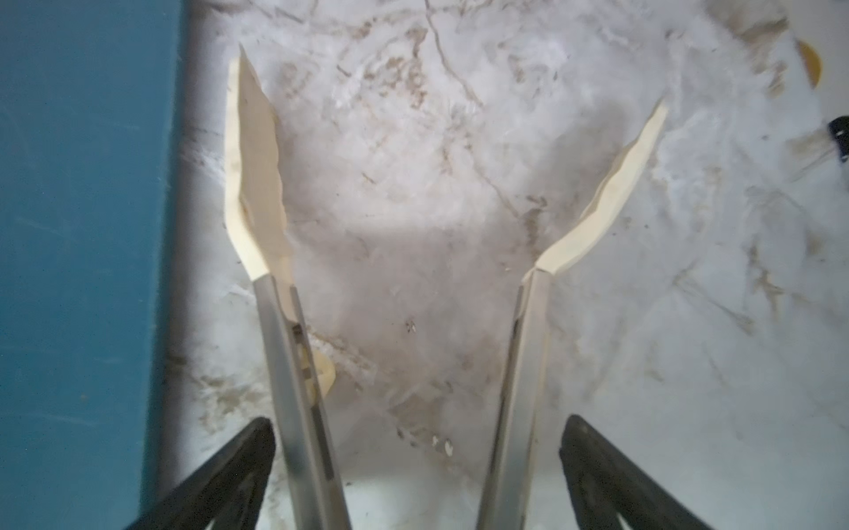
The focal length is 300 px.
* **gripper lateral delta to the dark-blue tray seen at (83, 230):** 132mm left
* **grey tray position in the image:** Can't see any grey tray
